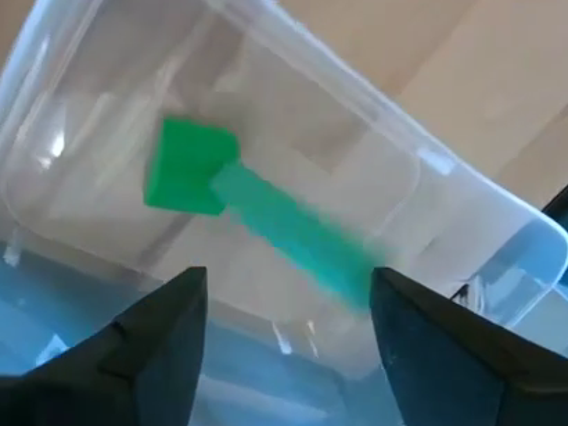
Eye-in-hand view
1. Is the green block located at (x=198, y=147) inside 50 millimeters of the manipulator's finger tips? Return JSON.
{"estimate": false}
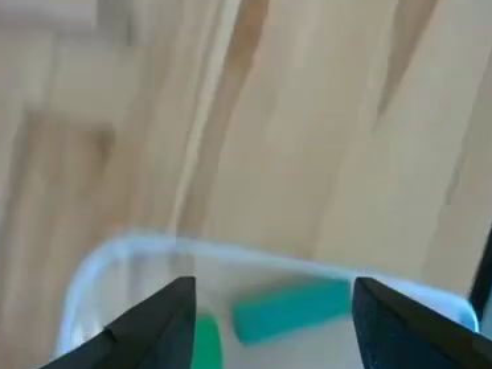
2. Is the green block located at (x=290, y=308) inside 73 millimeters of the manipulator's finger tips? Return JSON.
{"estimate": false}
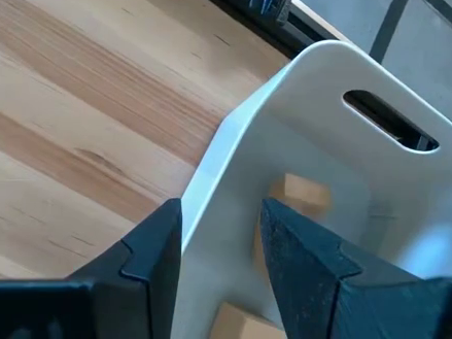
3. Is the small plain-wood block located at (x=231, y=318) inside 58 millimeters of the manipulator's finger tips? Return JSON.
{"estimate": false}
